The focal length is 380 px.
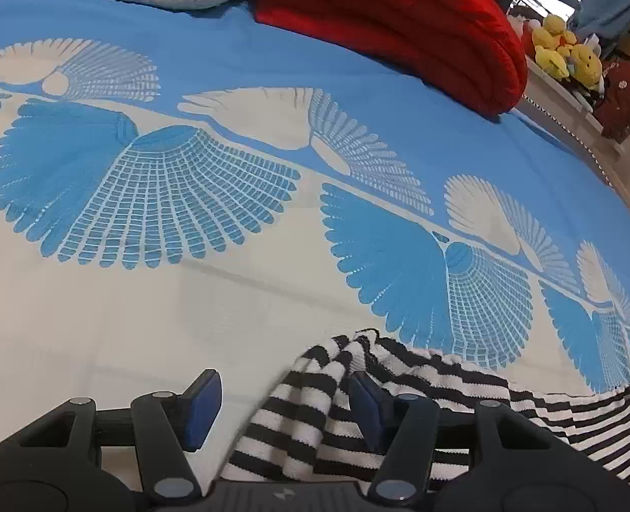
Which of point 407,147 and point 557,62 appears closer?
point 407,147

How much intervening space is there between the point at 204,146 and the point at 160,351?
0.593 ft

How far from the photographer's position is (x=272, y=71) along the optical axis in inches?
17.52

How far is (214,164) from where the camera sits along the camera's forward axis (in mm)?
293

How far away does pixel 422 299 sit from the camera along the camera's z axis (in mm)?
303

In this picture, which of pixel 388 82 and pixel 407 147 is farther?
pixel 388 82

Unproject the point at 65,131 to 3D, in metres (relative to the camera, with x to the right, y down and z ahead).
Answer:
(-0.206, -0.110, 0.254)

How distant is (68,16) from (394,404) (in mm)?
624

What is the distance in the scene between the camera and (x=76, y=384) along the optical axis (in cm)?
16.1

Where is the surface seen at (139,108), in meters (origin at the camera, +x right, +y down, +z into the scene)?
(-0.157, -0.139, 0.300)

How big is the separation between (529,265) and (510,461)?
1.426ft

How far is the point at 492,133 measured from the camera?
0.672m

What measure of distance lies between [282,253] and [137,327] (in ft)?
0.378

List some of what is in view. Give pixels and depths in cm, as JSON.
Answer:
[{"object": "black-and-white striped garment", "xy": [549, 404], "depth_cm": 28.4}, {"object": "red blanket", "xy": [397, 9], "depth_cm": 54.2}, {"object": "bed sheet", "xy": [245, 50], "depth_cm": 45.9}]

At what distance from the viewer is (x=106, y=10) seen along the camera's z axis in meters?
0.426

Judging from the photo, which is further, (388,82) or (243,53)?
(388,82)

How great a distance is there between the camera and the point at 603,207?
81.6 cm

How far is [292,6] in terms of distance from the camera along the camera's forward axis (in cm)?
55.5
